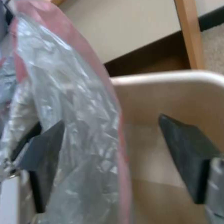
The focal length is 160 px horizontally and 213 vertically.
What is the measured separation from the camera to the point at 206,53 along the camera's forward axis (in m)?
0.65

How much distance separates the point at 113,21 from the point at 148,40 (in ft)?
0.27

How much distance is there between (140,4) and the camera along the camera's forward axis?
0.32m

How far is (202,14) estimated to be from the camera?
0.67 metres

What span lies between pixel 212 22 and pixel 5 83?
3.276 ft

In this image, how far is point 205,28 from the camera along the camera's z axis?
27.20 inches

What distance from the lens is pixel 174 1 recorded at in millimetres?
303

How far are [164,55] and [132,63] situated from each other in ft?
0.45

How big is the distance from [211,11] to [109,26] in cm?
50.6

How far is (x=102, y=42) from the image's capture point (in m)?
0.40

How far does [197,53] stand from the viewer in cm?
41.7

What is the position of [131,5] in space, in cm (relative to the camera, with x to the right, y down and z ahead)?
(3.7, -15.8, 32.6)

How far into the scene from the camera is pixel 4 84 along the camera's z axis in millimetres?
844

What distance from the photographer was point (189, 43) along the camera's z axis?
346 mm

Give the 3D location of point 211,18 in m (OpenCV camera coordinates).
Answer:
(0.389, -0.274, 0.665)

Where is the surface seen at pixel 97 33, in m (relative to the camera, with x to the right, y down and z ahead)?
(-0.034, -0.139, 0.385)

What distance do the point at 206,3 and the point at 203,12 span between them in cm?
3.0
